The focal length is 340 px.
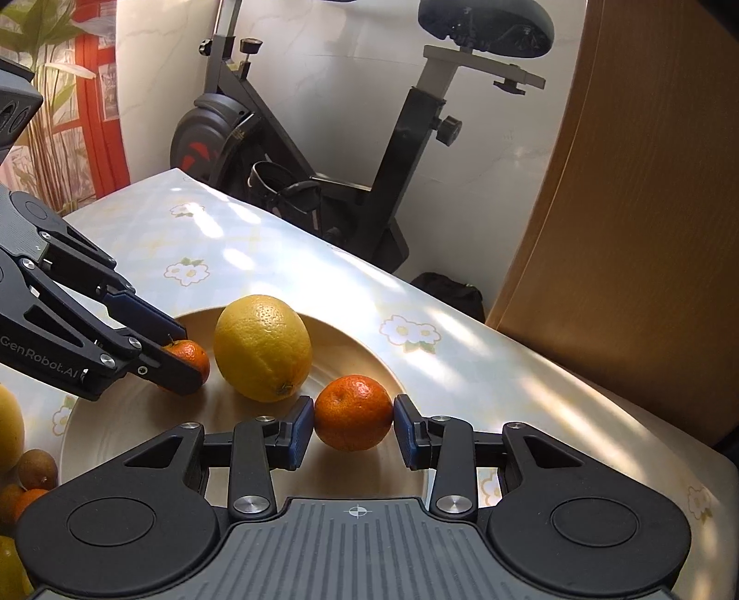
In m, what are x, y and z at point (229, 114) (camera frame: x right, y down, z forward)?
(-0.313, -0.527, 0.710)

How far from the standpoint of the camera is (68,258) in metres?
0.135

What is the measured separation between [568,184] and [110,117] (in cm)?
87.8

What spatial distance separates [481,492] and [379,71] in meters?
0.949

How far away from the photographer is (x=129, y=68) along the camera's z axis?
2.211 feet

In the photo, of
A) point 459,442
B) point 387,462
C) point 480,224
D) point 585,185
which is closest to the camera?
point 459,442

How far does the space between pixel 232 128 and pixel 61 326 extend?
82.9 cm

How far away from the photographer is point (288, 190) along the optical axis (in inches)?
20.32

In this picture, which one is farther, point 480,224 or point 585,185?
point 480,224

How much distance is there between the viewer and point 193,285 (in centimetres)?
27.0

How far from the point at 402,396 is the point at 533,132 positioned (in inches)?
30.93

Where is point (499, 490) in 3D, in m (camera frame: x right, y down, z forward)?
(0.082, 0.094, 0.167)

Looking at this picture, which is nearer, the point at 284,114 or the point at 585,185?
the point at 585,185

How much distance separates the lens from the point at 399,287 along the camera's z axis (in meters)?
0.303

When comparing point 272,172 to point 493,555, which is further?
point 272,172

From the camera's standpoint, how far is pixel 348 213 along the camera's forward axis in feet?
2.363

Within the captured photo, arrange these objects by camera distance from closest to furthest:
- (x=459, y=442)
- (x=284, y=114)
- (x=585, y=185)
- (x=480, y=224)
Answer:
(x=459, y=442) < (x=585, y=185) < (x=480, y=224) < (x=284, y=114)

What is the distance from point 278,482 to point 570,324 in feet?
0.830

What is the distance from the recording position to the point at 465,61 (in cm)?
40.8

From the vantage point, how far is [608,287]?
215mm

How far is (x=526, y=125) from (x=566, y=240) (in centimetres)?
61.3

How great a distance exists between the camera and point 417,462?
9.6 cm

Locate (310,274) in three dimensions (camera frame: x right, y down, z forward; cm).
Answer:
(-3.9, -4.3, 29.7)
